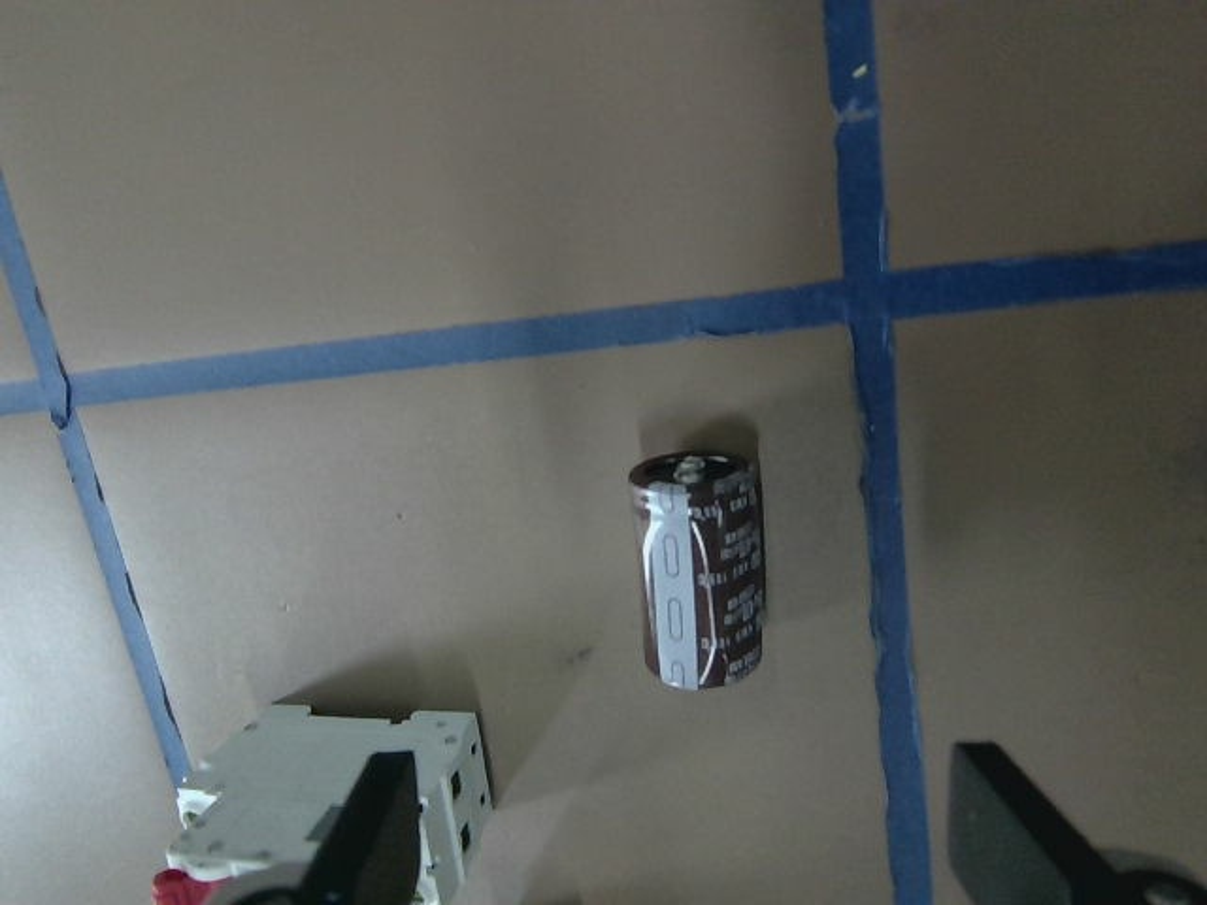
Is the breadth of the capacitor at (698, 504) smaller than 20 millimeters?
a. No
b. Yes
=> a
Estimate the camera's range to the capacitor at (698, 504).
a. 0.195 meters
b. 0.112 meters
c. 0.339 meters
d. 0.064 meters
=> a
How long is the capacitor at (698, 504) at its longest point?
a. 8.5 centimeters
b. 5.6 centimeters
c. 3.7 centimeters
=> b
